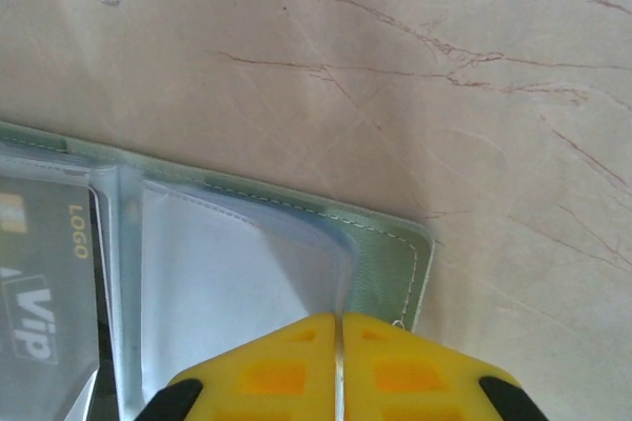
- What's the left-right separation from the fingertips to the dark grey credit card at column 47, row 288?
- left: 0.082 m
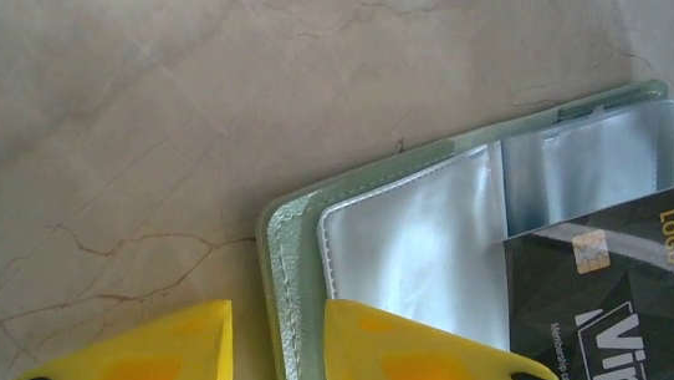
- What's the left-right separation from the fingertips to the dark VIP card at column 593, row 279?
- right: 0.082 m
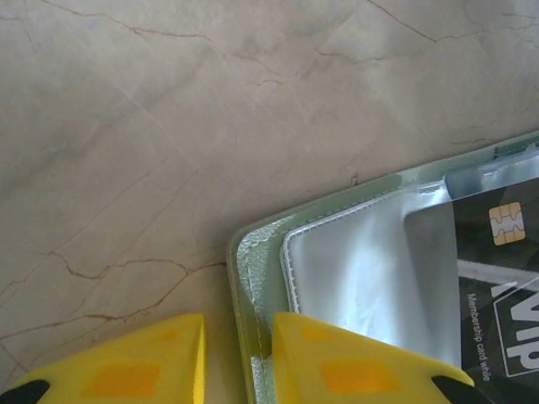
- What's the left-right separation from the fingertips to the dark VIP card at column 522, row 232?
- right: 0.079 m
